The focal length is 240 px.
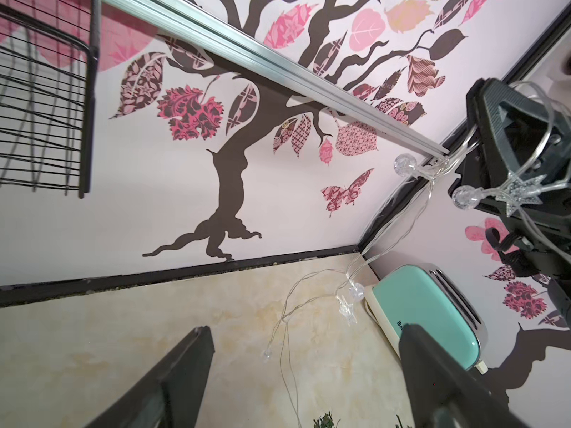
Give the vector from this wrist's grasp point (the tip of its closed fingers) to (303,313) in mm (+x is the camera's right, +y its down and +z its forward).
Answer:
(40, 178, 490)

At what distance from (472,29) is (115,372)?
2.746 ft

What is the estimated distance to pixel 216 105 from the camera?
34.9 centimetres

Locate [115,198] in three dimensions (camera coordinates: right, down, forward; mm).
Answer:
(-250, -23, 377)

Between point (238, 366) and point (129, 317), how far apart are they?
196 mm

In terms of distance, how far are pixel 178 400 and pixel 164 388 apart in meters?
0.016

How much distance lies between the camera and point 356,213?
812 mm

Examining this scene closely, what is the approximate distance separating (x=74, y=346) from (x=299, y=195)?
456 millimetres

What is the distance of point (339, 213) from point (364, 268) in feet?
0.744

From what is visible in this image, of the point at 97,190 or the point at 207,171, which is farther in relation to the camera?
the point at 207,171

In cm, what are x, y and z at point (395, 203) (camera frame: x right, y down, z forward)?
(40.7, -3.9, 84.7)

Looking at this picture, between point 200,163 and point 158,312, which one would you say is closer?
point 200,163

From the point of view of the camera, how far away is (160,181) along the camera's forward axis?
393mm

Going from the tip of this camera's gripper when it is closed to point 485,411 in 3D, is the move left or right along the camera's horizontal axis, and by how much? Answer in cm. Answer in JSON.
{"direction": "right", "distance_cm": 3.7}

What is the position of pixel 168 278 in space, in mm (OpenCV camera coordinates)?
(-233, 121, 508)

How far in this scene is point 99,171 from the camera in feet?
1.114

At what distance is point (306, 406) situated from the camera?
1.468 ft

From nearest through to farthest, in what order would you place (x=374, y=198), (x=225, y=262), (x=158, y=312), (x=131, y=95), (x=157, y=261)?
(x=131, y=95) → (x=158, y=312) → (x=157, y=261) → (x=225, y=262) → (x=374, y=198)

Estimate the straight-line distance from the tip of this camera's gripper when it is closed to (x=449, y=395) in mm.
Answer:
50

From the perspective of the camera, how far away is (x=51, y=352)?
0.354 meters

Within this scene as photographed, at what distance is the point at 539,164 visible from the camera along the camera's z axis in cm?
14.5

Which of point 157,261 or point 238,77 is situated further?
point 157,261

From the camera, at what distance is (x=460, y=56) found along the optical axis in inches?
19.04

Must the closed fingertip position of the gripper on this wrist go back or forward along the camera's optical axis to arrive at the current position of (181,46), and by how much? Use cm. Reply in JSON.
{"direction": "forward", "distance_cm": 18.3}

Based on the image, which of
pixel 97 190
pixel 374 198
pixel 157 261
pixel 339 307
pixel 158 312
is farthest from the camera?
pixel 374 198

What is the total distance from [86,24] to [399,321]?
761 mm

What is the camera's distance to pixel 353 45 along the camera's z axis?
369mm
